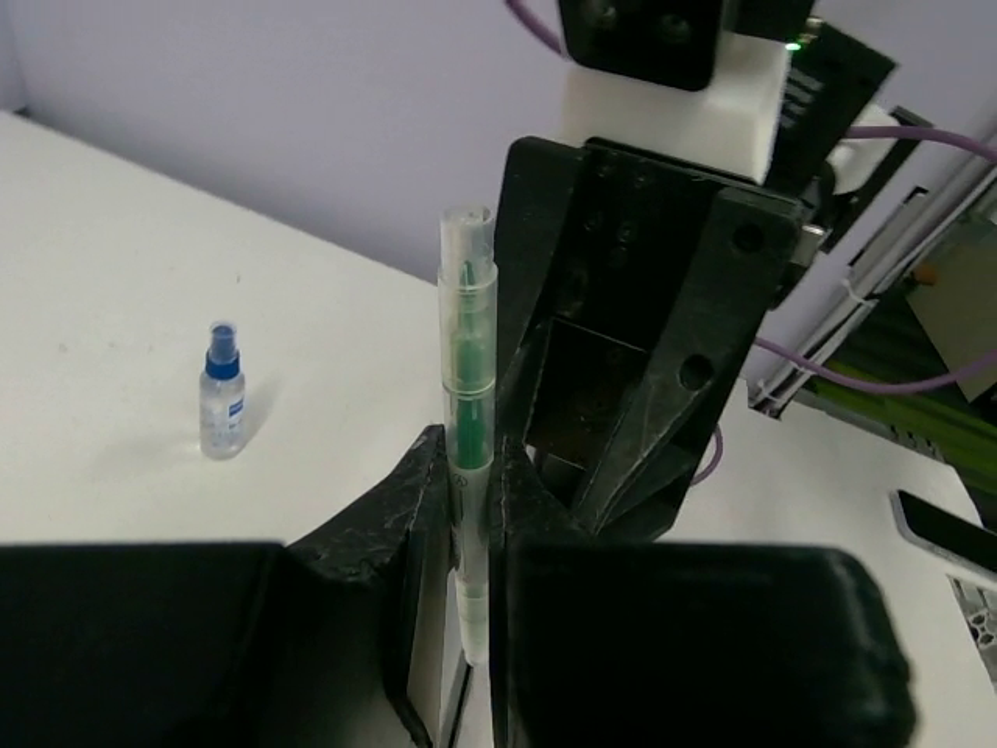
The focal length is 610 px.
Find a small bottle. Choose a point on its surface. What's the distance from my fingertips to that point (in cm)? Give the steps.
Where the fingertips would meet: pixel (473, 448), depth ~ 14.9 cm
Small bottle: pixel (223, 382), depth ~ 43.5 cm
Ahead = object depth - fingertip depth = 43.5 - 14.9 = 28.6 cm
Right of the fingertips ~ -19.0 cm
Down from the fingertips ~ -1.5 cm
Total distance = sqrt(ahead**2 + right**2 + down**2) = sqrt(28.6**2 + (-19.0)**2 + (-1.5)**2) = 34.4 cm
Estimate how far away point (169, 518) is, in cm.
44.3
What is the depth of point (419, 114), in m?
0.663
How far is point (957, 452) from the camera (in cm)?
254.2
